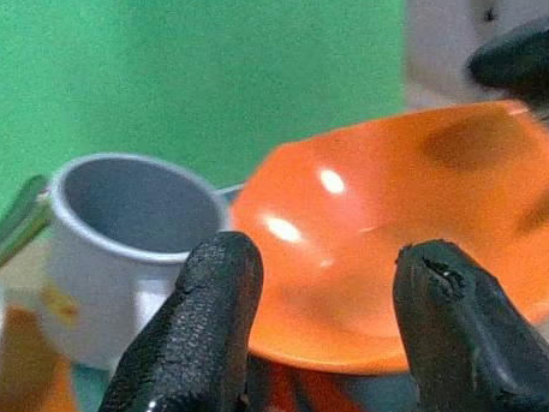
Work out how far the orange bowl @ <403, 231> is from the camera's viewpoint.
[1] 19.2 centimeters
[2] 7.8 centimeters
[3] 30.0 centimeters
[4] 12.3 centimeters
[3]
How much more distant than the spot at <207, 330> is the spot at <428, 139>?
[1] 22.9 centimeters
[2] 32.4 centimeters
[1]
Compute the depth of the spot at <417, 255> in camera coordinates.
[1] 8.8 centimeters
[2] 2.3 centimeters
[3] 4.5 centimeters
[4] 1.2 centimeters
[1]
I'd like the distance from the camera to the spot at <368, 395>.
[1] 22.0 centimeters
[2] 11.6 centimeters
[1]
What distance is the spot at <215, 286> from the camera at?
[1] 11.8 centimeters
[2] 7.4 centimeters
[2]
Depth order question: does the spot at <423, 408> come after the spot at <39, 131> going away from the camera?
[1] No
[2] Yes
[1]
